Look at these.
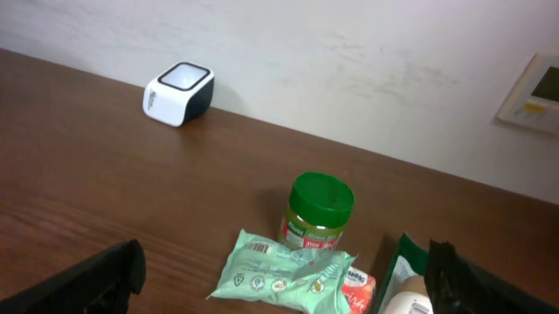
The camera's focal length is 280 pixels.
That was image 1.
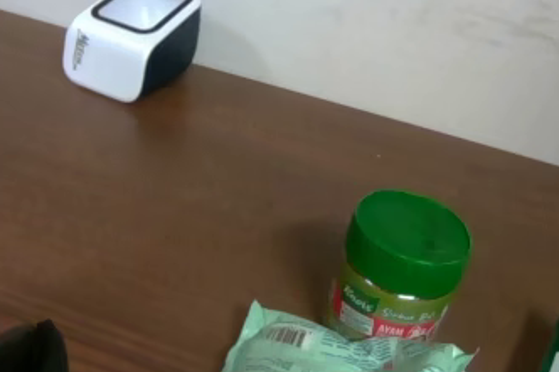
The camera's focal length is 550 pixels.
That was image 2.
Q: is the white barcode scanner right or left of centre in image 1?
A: Left.
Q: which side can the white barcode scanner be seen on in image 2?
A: Left.
